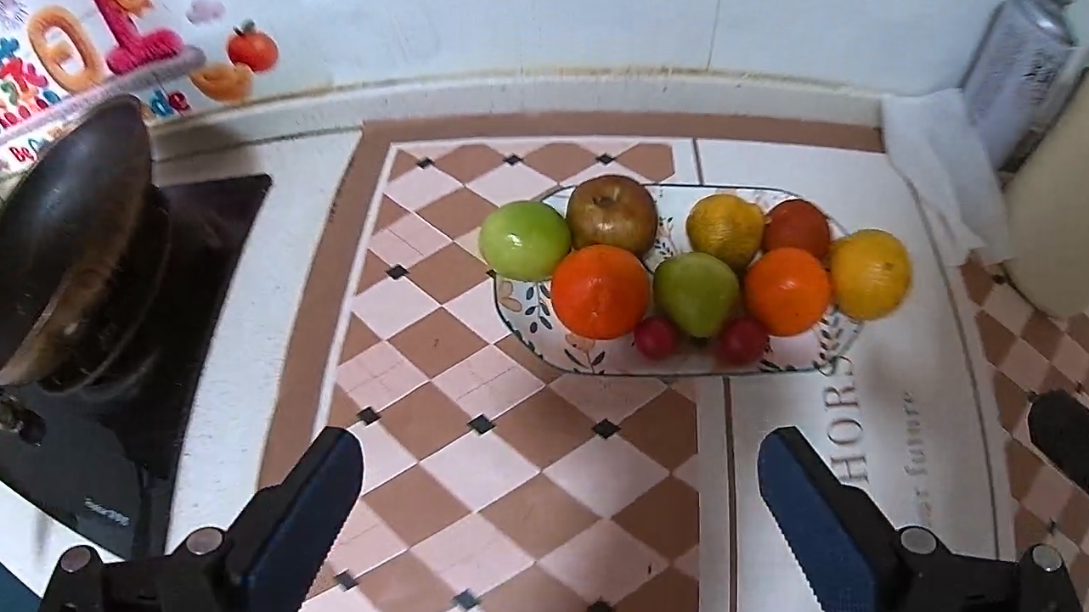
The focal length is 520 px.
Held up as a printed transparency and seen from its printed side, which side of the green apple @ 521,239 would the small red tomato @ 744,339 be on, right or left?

right

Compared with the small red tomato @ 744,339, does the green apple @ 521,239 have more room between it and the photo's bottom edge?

yes

